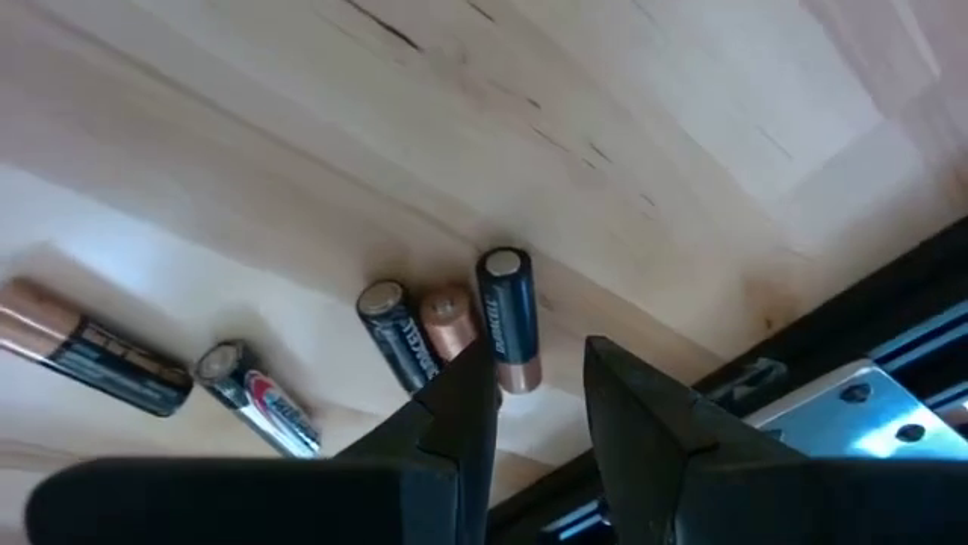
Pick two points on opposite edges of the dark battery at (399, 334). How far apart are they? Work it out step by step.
True size ≈ 1.2 cm
Endpoints: (378, 347), (418, 323)
Size in the image = sqrt((418 - 378)^2 + (347 - 323)^2) = 47 px
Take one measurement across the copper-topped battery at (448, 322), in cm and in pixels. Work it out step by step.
True size ≈ 1.3 cm
Endpoints: (428, 332), (472, 312)
Size in the image = sqrt((472 - 428)^2 + (332 - 312)^2) = 48 px
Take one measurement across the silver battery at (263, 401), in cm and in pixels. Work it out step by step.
True size ≈ 1.3 cm
Endpoints: (244, 421), (279, 387)
Size in the image = sqrt((279 - 244)^2 + (421 - 387)^2) = 49 px
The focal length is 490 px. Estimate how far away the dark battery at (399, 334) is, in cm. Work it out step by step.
Distance from the camera = focal length * true size / size in the image = 490 * 1.2 / 47 = 12.5 cm
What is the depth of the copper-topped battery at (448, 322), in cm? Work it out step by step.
Distance from the camera = focal length * true size / size in the image = 490 * 1.3 / 48 = 13.3 cm
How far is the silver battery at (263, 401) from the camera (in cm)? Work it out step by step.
Distance from the camera = focal length * true size / size in the image = 490 * 1.3 / 49 = 13.0 cm
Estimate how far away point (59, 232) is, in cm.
10.5
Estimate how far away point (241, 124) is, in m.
0.095
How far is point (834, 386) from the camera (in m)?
0.146
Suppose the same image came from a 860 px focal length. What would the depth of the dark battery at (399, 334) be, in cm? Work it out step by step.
Distance from the camera = focal length * true size / size in the image = 860 * 1.2 / 47 = 22.0 cm
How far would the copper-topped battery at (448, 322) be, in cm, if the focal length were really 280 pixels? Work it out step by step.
Distance from the camera = focal length * true size / size in the image = 280 * 1.3 / 48 = 7.6 cm
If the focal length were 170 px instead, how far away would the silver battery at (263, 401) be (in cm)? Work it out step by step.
Distance from the camera = focal length * true size / size in the image = 170 * 1.3 / 49 = 4.5 cm
